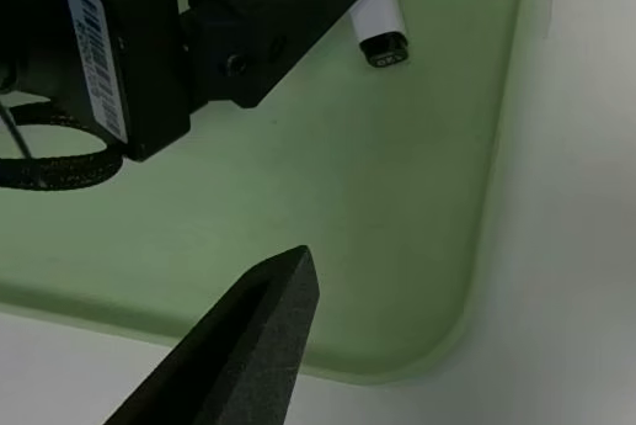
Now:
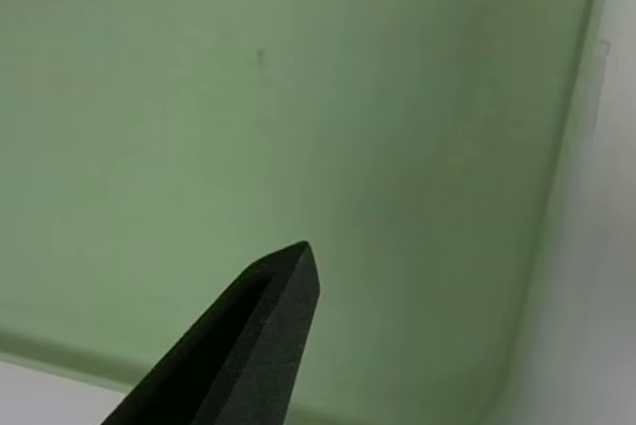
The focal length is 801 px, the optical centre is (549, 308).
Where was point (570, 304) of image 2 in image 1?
[530, 216]
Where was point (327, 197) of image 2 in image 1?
[275, 116]
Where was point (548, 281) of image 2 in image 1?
[507, 193]
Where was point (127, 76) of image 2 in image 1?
hidden
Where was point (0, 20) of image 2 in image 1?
out of view
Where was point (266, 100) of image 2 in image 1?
hidden
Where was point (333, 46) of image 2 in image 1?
out of view
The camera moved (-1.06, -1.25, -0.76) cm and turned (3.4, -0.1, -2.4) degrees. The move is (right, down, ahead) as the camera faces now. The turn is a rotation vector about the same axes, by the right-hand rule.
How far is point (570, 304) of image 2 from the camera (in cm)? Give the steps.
Match in image 1: (530, 216)
Lens distortion: small
Corrected for the turn = (530, 216) rotated by (-3.4, 0.1, 2.4) degrees = (534, 263)
Disparity in y = 263 - 304 = -41 px
Pixels from centre = 263 - 308 = -45 px
Depth = (focal length * move down - pixels from centre * move ahead) / disparity = (801 * (-1.25) - (-45) * (-0.76)) / (-41) = (-1001.25 - 34.2) / (-41) = -1035.45 / (-41) = 25.3 cm
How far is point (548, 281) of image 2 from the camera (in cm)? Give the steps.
Match in image 1: (507, 193)
Lens distortion: small
Corrected for the turn = (507, 193) rotated by (-3.4, 0.1, 2.4) degrees = (513, 240)
Disparity in y = 240 - 281 = -41 px
Pixels from centre = 240 - 308 = -68 px
Depth = (focal length * move down - pixels from centre * move ahead) / disparity = (801 * (-1.25) - (-68) * (-0.76)) / (-41) = (-1001.25 - 51.68) / (-41) = -1052.93 / (-41) = 25.7 cm
